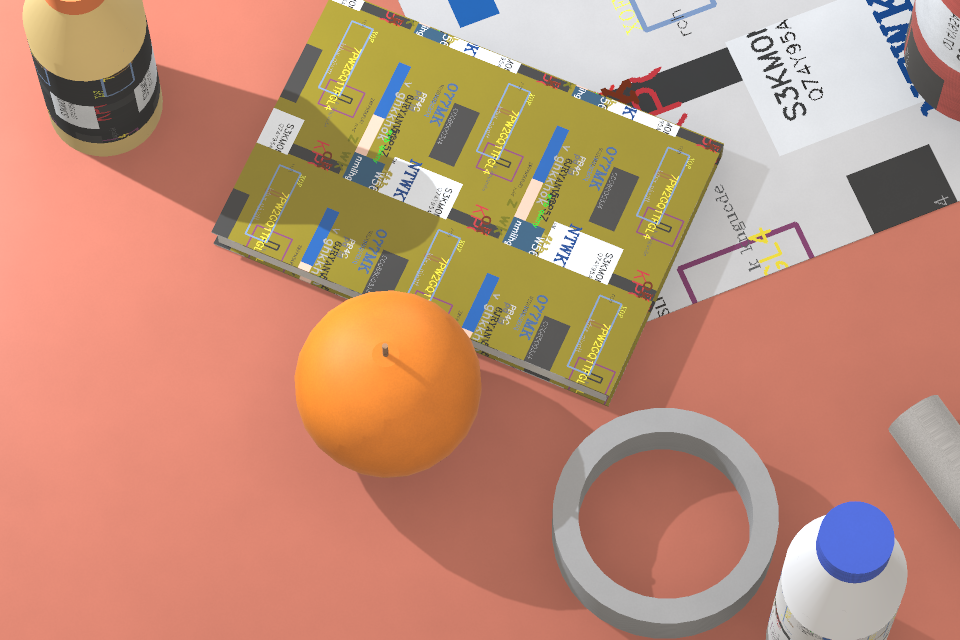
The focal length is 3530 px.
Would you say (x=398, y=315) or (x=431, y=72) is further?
(x=431, y=72)

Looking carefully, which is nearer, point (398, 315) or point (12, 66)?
point (398, 315)

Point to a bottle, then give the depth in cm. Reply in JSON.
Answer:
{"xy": [840, 578], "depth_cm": 139.6}

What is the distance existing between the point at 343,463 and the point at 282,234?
4.75 inches

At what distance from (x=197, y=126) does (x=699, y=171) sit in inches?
9.12

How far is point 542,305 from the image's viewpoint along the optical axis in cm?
157.2

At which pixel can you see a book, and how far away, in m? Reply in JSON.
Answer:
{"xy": [471, 193], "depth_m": 1.592}

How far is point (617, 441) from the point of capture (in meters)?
1.54

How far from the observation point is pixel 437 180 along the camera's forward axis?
1.59 m

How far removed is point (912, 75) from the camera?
5.297ft

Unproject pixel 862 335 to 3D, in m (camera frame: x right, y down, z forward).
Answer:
(0.172, 0.007, 1.583)

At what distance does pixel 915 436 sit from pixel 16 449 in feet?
1.30

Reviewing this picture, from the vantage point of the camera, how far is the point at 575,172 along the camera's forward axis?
5.233 feet

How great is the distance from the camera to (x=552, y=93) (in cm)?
160.9

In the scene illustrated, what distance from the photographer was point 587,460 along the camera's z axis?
1.54m

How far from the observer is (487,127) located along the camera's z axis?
160.3 centimetres

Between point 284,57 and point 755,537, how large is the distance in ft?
1.05

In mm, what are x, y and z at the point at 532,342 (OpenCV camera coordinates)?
(23, 10, 1566)
